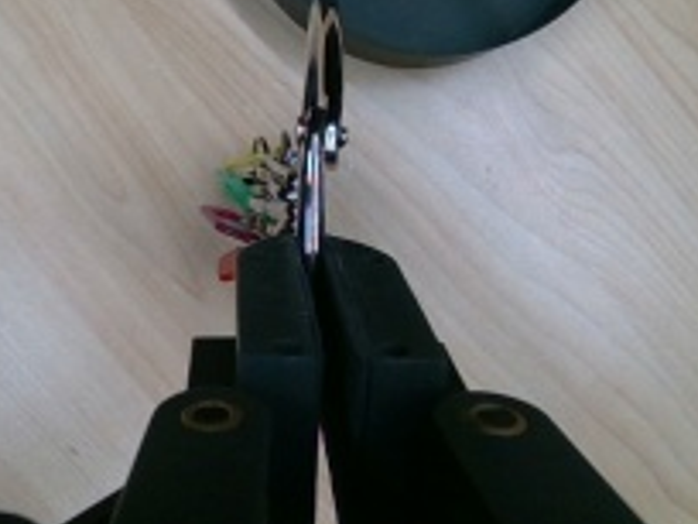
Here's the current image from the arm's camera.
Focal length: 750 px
Compute the depth of the spot at pixel (569, 309) in camera coordinates. In cm, please. 33.2
Give me the range from the camera to the spot at pixel (295, 381). In cm, please. 8.0
Measure the spot at pixel (343, 200) to the spot at pixel (295, 381), straight line. In cm, please. 22.9
Is the spot at pixel (552, 402) or is the spot at pixel (172, 90) the farther one from the camera? spot at pixel (552, 402)
